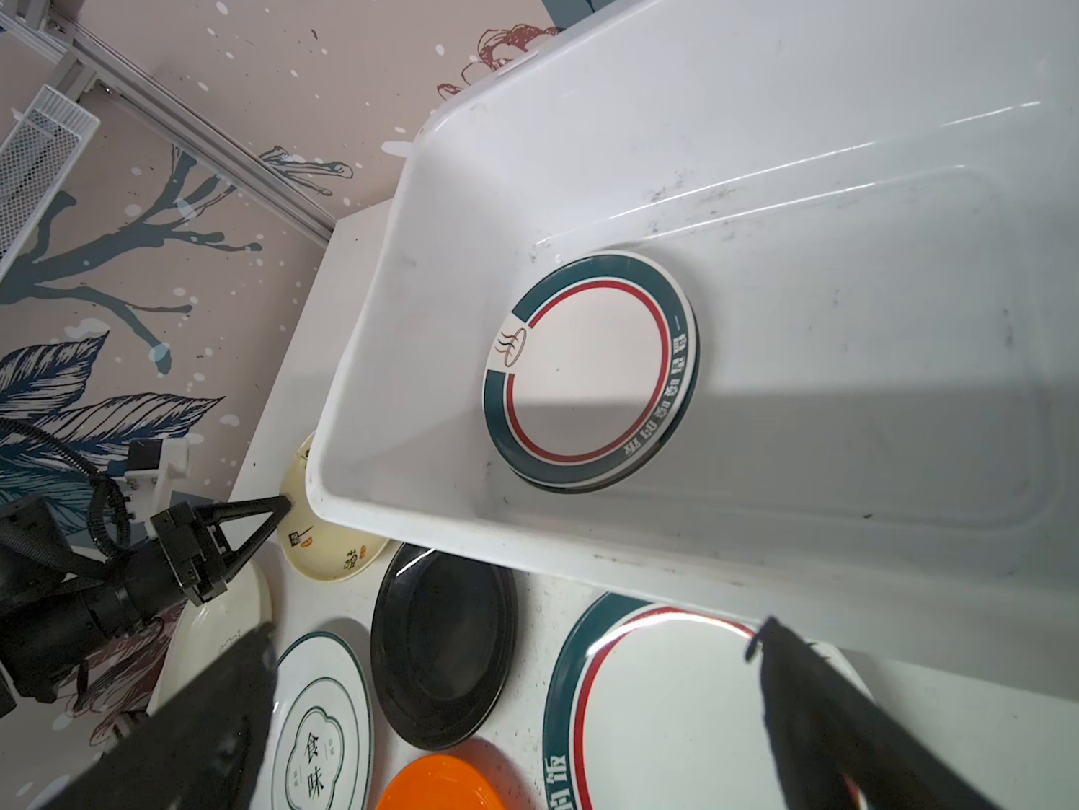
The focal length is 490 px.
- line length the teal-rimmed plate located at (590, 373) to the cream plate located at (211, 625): 0.543 meters
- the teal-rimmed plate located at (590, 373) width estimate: 0.175 meters
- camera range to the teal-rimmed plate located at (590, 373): 0.376 meters
